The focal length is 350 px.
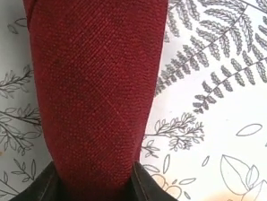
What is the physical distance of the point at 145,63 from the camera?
11.6cm

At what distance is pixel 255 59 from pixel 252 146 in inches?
1.63

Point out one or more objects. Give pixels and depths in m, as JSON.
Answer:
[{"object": "maroon napkin", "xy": [91, 40], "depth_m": 0.105}]

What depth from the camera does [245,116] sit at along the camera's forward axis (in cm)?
16.6

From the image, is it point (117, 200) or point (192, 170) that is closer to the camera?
point (117, 200)

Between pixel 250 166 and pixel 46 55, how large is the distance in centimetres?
11.6

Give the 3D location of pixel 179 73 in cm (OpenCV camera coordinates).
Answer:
(1.9, -1.1, 15.3)

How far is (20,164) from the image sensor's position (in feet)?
0.492

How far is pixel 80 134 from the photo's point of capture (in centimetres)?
11.0

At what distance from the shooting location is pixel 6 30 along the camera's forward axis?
0.440 feet

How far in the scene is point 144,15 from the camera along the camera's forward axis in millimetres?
112

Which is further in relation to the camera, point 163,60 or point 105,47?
point 163,60

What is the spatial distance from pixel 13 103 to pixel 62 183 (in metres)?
0.043

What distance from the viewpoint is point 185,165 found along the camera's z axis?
0.167m

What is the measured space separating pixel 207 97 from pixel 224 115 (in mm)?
13

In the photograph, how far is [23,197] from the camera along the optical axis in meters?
0.097

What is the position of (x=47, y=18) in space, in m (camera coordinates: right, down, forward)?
(-0.026, -0.024, 0.105)

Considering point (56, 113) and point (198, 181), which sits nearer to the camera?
point (56, 113)
